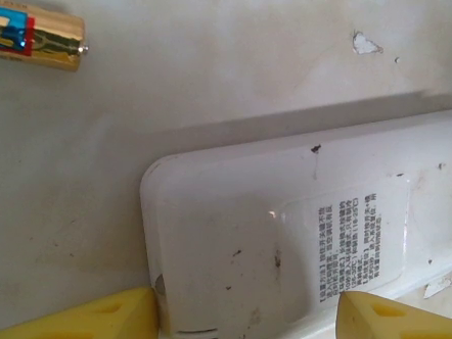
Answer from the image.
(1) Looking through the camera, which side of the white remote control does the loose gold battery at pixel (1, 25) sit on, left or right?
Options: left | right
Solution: left
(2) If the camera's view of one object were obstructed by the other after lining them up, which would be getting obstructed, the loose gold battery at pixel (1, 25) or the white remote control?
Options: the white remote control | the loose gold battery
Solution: the white remote control
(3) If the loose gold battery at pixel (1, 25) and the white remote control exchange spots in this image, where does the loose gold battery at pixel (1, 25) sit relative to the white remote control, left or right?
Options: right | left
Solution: right
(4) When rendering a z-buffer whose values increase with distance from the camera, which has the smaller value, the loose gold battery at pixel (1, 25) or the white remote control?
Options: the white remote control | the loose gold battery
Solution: the loose gold battery
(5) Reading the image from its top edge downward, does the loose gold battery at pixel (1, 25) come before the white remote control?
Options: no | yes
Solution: yes
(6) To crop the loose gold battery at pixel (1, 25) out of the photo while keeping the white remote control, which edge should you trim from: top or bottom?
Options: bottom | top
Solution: top
